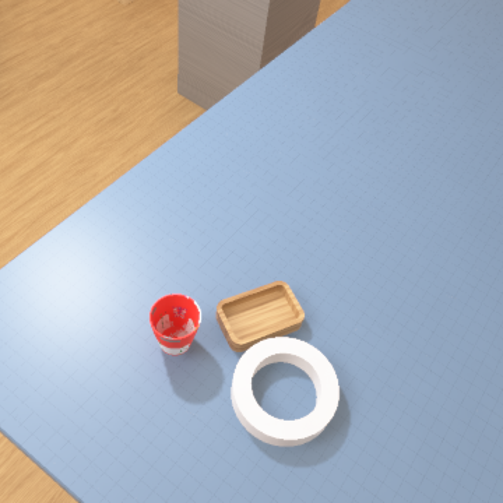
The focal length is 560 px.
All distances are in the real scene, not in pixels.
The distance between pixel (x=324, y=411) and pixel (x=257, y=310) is 145 millimeters.
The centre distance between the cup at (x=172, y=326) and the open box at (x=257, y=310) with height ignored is 102 millimeters.
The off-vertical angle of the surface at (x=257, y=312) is 90 deg.
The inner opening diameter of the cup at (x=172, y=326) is 51 millimeters.
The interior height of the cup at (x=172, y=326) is 55 millimeters.
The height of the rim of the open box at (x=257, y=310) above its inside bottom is 15 millimeters.
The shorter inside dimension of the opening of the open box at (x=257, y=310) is 49 millimeters.
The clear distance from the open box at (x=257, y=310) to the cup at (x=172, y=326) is 32 millimeters.
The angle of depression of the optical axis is 54 deg.
